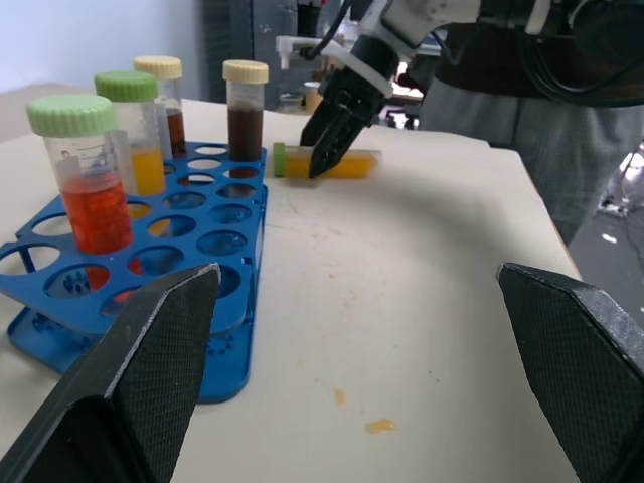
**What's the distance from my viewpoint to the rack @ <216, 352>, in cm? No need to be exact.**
21cm.

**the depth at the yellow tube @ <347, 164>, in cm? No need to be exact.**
43cm.

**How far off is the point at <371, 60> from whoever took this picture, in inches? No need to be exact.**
14in.

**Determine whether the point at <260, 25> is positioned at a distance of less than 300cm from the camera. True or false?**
True.

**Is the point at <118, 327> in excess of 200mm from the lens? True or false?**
False.

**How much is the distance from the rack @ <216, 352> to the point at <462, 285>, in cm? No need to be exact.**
17cm.

